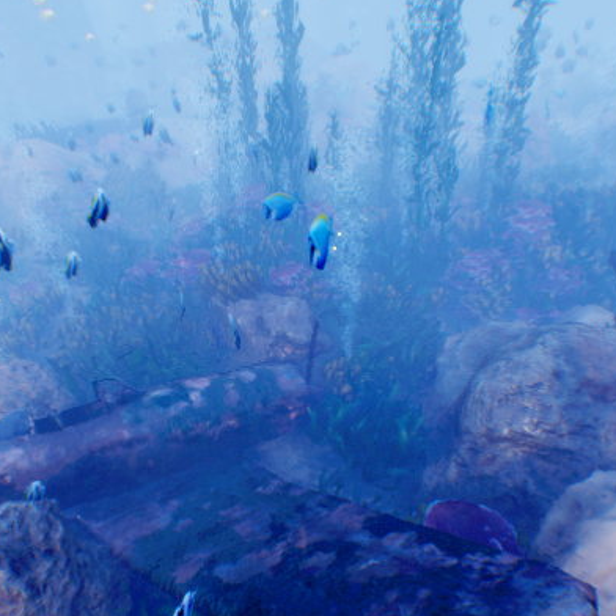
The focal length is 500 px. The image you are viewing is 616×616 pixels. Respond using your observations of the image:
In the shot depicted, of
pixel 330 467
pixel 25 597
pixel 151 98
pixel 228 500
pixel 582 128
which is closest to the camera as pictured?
pixel 25 597

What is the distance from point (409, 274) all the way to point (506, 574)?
389 inches

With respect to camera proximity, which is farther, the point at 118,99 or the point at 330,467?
the point at 118,99

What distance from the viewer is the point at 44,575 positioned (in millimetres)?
4666

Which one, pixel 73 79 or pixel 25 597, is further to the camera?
pixel 73 79

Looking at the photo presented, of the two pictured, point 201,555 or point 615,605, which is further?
point 201,555

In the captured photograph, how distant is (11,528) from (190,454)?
345 cm

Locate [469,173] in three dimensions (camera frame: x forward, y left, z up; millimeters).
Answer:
(22582, -6339, 5268)

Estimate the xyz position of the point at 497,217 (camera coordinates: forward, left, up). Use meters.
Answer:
(16.34, -5.44, 2.52)

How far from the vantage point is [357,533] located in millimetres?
5188

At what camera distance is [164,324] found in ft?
37.6

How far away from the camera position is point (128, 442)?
7.24 metres

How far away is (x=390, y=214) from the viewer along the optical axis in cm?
1784

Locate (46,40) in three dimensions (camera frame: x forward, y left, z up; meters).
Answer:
(40.85, 21.31, 21.38)

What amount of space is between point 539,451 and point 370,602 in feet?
12.7

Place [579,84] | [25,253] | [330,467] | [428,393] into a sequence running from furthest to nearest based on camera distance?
[579,84] → [25,253] → [428,393] → [330,467]

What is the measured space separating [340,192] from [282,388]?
35.8 feet

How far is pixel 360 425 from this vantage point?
338 inches

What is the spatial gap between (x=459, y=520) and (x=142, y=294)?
10523 millimetres

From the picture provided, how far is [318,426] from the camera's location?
8911mm

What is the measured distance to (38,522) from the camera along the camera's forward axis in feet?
16.2

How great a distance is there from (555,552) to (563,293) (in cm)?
917

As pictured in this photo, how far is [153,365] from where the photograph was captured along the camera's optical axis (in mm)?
9827
